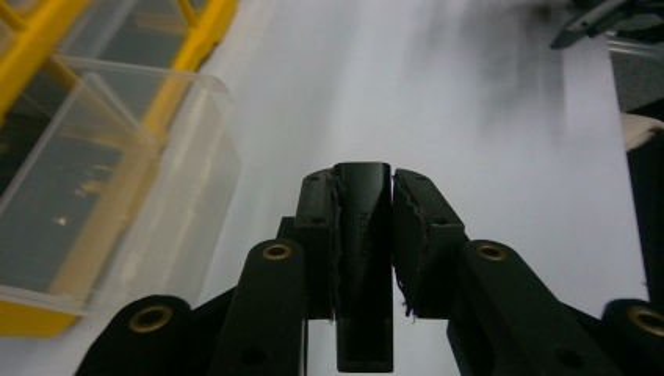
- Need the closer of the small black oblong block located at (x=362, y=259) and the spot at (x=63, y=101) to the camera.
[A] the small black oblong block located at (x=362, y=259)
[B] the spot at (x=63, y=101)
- [A]
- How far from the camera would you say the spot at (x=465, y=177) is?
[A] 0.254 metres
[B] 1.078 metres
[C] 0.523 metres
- [A]
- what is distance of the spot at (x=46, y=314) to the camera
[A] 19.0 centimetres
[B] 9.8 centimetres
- [A]
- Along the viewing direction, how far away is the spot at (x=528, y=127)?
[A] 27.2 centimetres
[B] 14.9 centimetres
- [A]
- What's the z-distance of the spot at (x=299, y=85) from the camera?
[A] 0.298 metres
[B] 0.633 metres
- [A]
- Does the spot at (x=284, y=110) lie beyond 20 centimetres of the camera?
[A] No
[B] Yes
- [B]
